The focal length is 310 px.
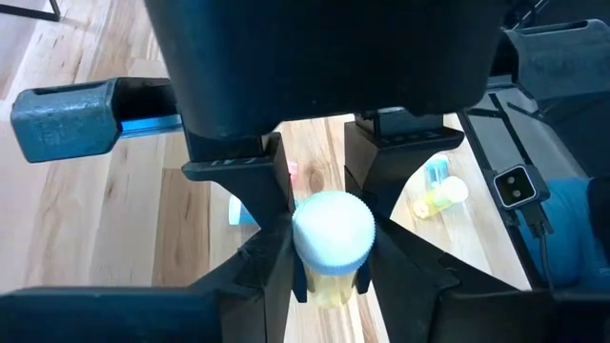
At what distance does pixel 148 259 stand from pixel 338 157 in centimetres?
21.7

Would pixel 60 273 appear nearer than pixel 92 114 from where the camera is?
No

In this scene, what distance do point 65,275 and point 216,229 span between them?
0.113 m

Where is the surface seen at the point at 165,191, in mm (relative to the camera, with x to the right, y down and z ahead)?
(-128, 16, 278)

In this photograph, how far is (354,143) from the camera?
125 millimetres

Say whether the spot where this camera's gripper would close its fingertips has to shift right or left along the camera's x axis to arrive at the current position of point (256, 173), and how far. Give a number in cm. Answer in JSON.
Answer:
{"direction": "left", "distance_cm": 2.6}

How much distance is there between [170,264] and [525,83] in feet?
0.853

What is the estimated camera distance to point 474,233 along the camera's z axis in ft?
1.206

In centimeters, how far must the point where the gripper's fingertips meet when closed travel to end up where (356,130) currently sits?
3.9

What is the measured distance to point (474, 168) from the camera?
423 mm

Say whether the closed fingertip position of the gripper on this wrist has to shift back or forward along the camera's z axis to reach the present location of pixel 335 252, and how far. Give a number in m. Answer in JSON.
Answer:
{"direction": "back", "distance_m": 0.024}

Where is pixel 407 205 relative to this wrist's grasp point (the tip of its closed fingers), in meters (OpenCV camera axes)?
(0.106, 0.017, 0.247)

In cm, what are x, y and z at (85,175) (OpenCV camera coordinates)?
(-19.0, 0.1, 26.3)

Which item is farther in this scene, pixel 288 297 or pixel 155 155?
pixel 155 155

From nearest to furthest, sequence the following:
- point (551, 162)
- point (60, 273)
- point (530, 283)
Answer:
point (60, 273)
point (530, 283)
point (551, 162)

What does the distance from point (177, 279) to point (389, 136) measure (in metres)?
0.216

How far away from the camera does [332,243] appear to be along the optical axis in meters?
0.087

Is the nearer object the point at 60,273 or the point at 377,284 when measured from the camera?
the point at 377,284

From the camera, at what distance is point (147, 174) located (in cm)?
28.0

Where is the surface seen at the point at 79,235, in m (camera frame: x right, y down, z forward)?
(-0.179, 0.049, 0.241)

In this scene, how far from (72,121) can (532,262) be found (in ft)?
1.521

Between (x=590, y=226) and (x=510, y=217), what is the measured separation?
565 millimetres

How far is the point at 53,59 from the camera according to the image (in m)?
0.305

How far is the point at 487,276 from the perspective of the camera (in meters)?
0.064

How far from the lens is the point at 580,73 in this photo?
0.101 metres

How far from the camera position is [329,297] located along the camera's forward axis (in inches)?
4.57

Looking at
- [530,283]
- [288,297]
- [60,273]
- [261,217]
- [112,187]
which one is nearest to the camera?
[288,297]
